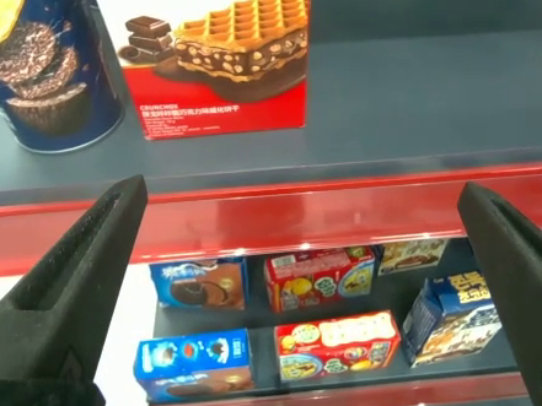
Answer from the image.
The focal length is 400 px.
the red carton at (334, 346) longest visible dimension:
13.9 centimeters.
